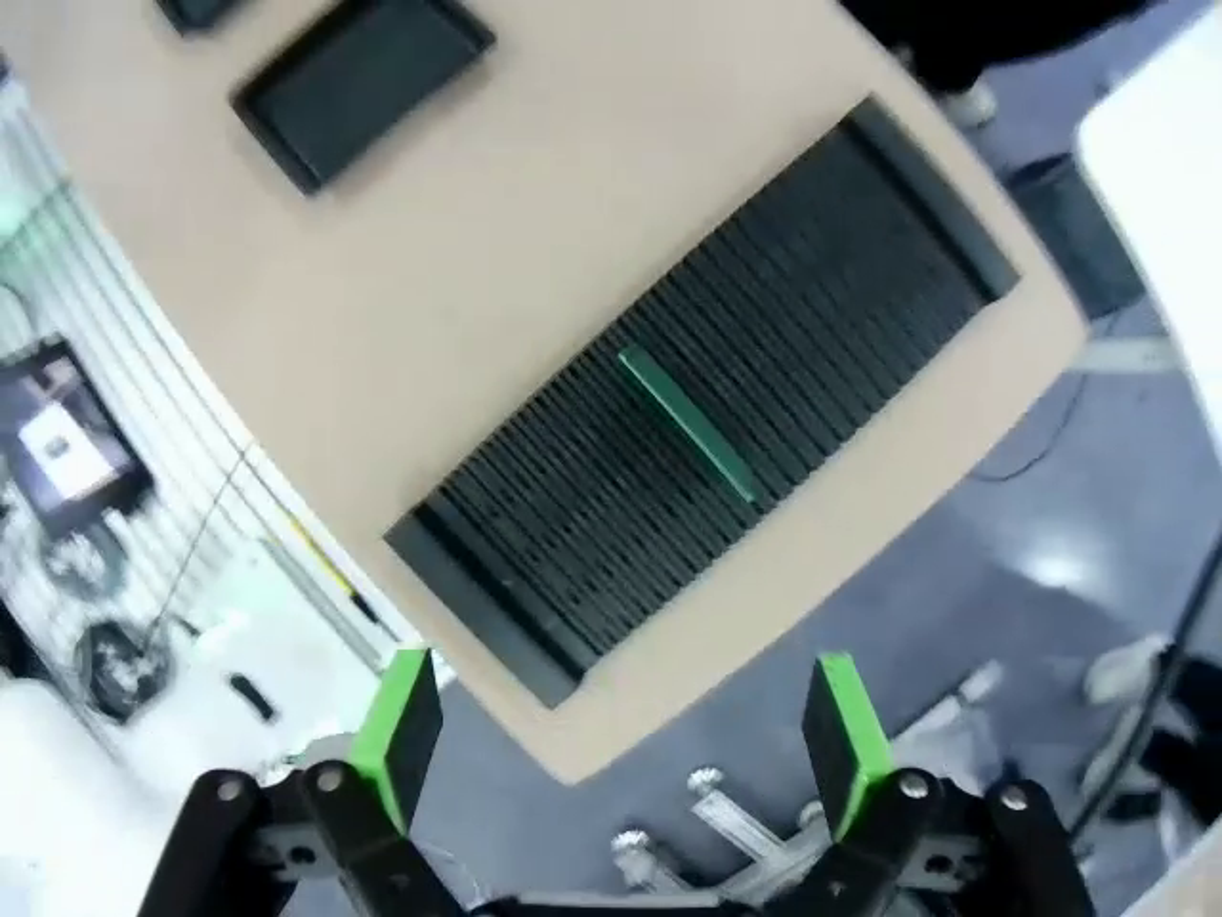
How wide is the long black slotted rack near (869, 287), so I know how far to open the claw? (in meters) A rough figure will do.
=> roughly 0.18 meters
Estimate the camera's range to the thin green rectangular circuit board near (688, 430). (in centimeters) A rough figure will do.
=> Close to 46 centimeters.
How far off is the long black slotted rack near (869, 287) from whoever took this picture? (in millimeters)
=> About 465 millimeters.
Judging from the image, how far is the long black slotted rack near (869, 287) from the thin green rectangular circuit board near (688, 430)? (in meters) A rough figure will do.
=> My estimate is 0.18 meters.
